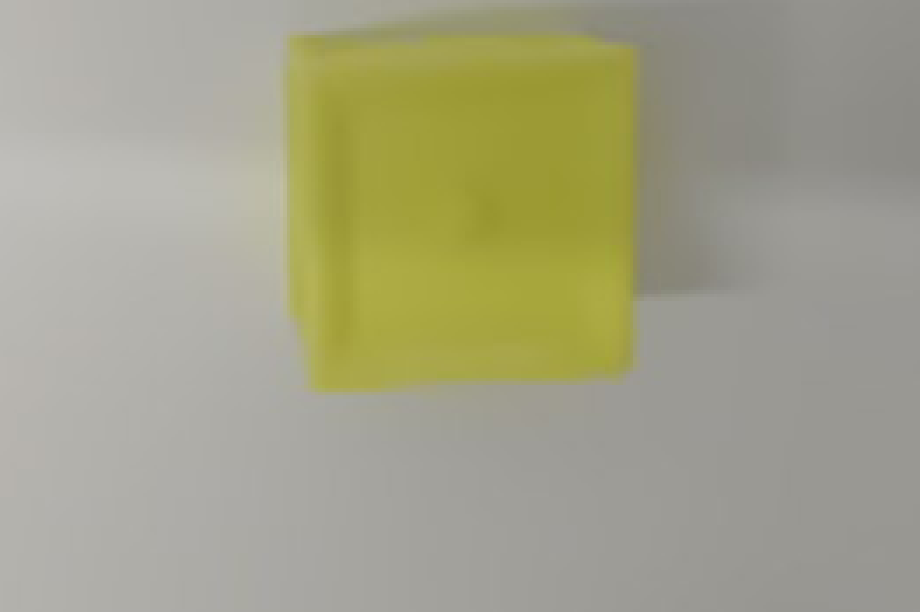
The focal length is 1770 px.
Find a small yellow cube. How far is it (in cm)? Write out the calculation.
Location: (460, 159)
Opposite edges: (292, 213), (631, 213)
Apparent size = 631 - 292 = 339 px
Physical size ≈ 5.6 cm
Distance from the camera = focal length × physical size / apparent size = 1770 × 5.6 / 339 = 29.2 cm
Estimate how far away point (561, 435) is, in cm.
35.4
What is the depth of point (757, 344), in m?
0.349
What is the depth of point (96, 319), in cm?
34.6
